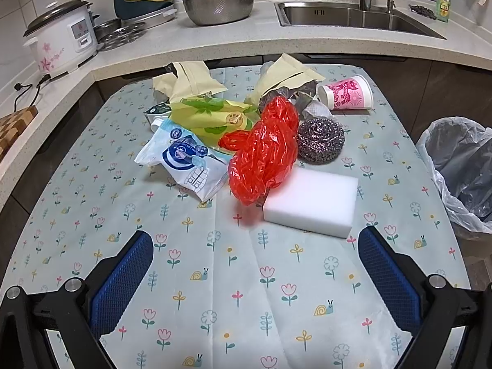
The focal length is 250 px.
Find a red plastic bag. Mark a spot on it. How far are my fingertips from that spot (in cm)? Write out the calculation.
Where the fingertips would meet: at (253, 221), depth ≈ 13.1 cm
Red plastic bag: at (267, 151), depth ≈ 25.3 cm
Forward = object depth - fingertip depth = 25.3 - 13.1 = 12.2 cm
Right of the fingertips ≈ 1.4 cm
Down from the fingertips ≈ -3.9 cm
Distance = √(forward² + right² + down²) = √(12.2² + 1.4² + (-3.9)²) = 12.9 cm
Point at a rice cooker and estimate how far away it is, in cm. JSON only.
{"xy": [62, 40], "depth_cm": 55.2}
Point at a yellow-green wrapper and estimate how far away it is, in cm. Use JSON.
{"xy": [208, 118], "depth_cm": 33.5}
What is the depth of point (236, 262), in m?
0.256
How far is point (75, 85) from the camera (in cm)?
53.9
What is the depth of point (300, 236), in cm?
27.1
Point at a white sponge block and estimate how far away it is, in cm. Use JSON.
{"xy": [314, 201], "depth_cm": 26.8}
